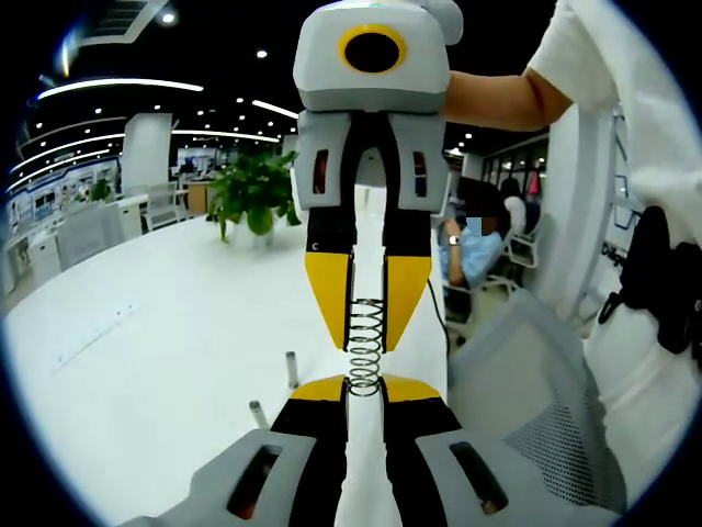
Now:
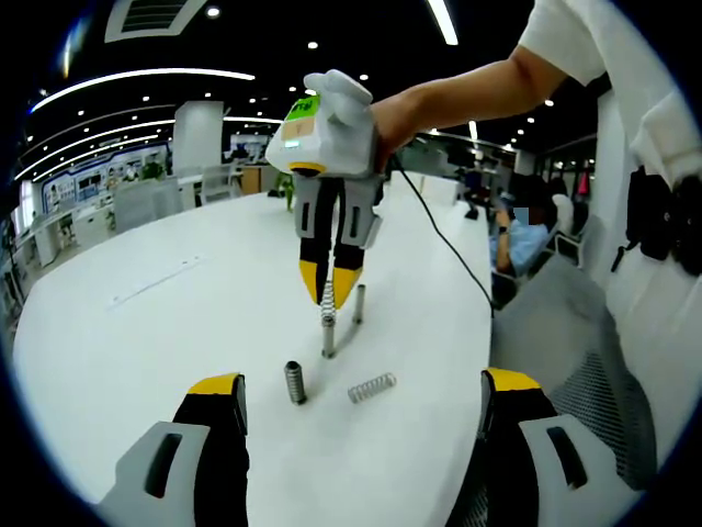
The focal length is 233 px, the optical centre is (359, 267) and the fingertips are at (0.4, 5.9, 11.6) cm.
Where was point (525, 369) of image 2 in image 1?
[482, 420]
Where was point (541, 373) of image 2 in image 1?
[499, 425]
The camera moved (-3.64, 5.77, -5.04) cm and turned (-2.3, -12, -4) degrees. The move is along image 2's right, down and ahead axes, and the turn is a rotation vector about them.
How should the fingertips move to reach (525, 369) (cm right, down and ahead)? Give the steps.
Same point in image 1: (482, 420)
Lens distortion: too large to triangulate
Depth ≈ 22.2 cm
Right of the camera ≈ 21.5 cm
Down from the camera ≈ 13.1 cm
Offset = (right, down, depth) - fingertips = (21.5, 13.1, 22.2) - (0.4, 5.9, 11.6) = (21.1, 7.2, 10.6) cm
Would closing now pinch that exact spot? no
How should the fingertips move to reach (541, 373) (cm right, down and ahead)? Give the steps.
Same point in image 1: (499, 425)
Lens distortion: too large to triangulate
Depth ≈ 19.3 cm
Right of the camera ≈ 21.8 cm
Down from the camera ≈ 12.7 cm
Offset = (right, down, depth) - fingertips = (21.8, 12.7, 19.3) - (0.4, 5.9, 11.6) = (21.4, 6.8, 7.7) cm
Would closing now pinch that exact spot? no
